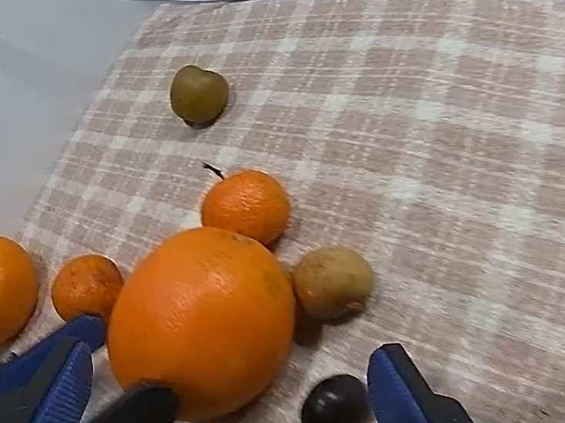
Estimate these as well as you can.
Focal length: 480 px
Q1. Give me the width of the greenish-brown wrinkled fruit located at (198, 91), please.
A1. 3.3 cm

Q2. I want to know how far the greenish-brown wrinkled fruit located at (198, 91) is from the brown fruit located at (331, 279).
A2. 13.7 cm

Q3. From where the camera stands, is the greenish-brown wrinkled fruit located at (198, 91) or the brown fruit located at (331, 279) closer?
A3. The brown fruit

